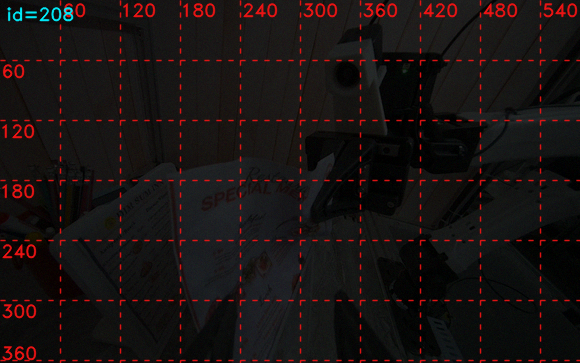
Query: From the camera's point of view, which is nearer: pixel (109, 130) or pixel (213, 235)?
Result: pixel (213, 235)
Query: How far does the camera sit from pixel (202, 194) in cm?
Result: 9.5
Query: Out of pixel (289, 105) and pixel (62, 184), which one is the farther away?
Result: pixel (289, 105)
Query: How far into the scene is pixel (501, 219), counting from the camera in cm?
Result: 32.8
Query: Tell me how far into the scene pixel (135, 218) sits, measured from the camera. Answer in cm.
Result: 24.8
